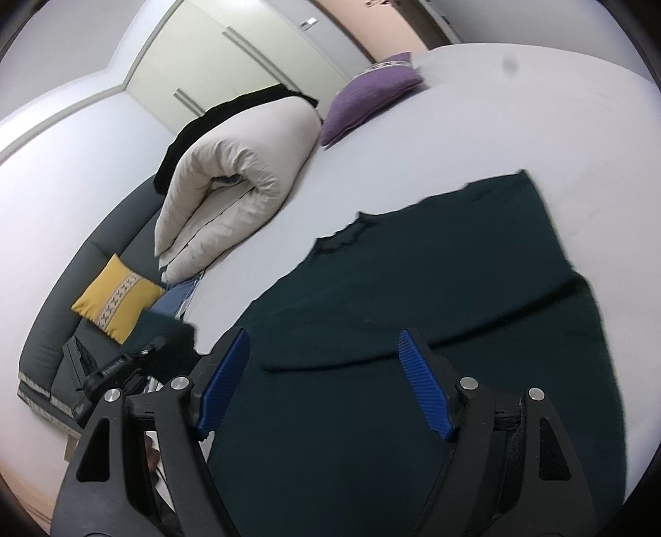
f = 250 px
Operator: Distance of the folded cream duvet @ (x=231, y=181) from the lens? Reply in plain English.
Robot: Its depth is about 0.650 m.
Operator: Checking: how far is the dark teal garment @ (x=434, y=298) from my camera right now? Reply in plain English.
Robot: 0.196 m.
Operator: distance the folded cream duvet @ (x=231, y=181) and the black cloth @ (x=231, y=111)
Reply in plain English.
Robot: My estimate is 0.307 m.
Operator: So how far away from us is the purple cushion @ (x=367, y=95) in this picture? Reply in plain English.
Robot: About 0.542 m from the camera.
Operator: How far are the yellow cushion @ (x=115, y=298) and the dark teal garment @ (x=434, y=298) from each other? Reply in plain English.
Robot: Just about 1.134 m.
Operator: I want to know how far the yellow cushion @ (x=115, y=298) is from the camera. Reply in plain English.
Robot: Approximately 0.794 m.
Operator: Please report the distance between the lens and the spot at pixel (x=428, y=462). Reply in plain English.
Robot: It's about 0.118 m away.
